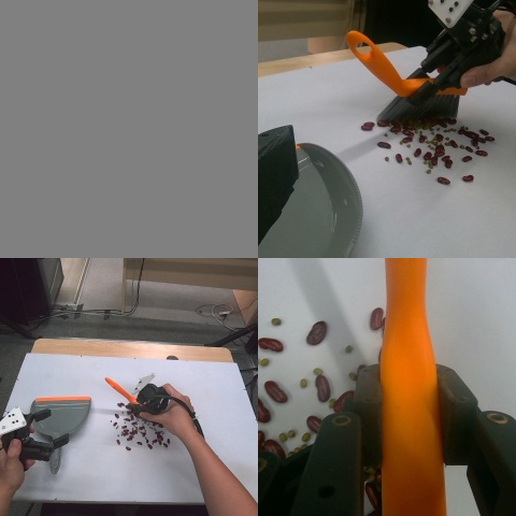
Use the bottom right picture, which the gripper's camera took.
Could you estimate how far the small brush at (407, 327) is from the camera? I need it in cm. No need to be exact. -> 8 cm.
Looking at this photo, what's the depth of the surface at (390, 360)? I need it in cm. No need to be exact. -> 8 cm.
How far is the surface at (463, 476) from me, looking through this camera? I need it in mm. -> 149 mm.
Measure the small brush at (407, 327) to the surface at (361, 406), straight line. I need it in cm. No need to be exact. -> 3 cm.
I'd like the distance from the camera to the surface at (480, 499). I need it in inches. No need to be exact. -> 3 in.
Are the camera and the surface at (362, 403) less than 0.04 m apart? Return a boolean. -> False
